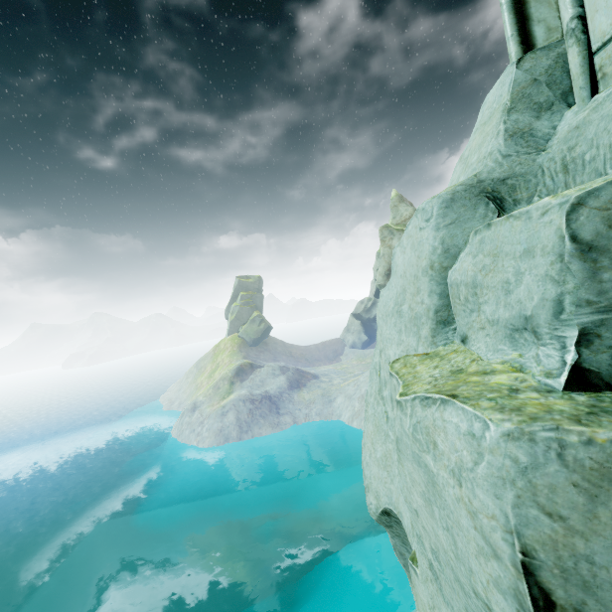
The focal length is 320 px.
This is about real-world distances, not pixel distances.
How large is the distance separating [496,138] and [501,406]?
5.24 ft

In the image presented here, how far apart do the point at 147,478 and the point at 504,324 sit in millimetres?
53223

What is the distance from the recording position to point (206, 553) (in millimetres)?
30543

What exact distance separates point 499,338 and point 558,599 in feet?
2.42

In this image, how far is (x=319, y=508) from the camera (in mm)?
30898

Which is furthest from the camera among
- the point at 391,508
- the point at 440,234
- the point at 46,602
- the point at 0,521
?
the point at 0,521

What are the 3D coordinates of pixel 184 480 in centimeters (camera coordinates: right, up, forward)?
(-1453, -2079, 3739)

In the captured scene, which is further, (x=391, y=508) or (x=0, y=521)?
(x=0, y=521)

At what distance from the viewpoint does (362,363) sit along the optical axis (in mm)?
64393

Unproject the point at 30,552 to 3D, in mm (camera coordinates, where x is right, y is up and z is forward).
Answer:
(-31036, -27797, 34946)

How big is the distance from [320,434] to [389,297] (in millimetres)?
43183

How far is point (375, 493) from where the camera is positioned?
2.30m

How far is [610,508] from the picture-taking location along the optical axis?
64cm

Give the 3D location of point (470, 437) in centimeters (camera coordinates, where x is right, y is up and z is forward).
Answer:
(44, -35, 85)

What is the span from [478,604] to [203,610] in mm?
36785

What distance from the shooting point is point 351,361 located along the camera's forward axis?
6805cm

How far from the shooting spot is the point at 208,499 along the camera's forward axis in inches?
1396

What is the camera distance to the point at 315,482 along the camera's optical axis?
109 feet

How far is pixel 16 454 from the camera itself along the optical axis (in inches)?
2790

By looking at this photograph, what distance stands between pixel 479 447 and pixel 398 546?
1.97 meters

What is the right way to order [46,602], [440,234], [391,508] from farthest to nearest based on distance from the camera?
[46,602], [391,508], [440,234]

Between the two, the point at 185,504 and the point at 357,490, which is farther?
the point at 185,504

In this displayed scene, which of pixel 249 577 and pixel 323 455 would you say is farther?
pixel 323 455
